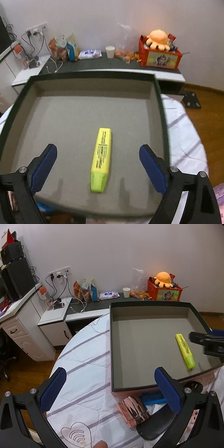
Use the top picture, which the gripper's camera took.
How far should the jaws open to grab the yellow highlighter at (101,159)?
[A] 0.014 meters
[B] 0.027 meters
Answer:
[B]
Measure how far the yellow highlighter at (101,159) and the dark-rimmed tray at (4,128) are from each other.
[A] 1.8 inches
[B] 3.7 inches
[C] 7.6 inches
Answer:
[C]
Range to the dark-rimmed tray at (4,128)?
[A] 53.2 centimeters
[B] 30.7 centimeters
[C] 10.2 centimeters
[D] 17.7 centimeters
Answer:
[D]
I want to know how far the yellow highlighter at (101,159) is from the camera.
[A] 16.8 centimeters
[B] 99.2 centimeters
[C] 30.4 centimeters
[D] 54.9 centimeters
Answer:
[A]
